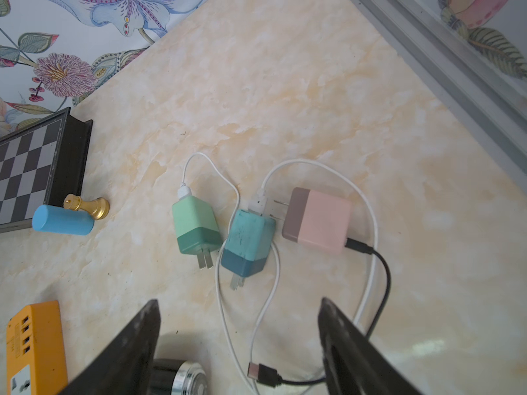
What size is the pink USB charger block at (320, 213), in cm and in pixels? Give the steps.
Physical size ~ 4.0 cm
Endpoints: (310, 246), (326, 194)
Size in the image = sqrt((326 - 310)**2 + (246 - 194)**2) = 54 px
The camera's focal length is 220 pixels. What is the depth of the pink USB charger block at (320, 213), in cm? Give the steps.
Depth = focal length * physical size / size in the image = 220 * 4.0 / 54 = 16.3 cm
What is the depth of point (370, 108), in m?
0.20
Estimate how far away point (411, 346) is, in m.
0.15
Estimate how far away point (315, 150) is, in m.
0.21
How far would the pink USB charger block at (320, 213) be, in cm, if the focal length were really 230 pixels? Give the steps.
Depth = focal length * physical size / size in the image = 230 * 4.0 / 54 = 17.0 cm
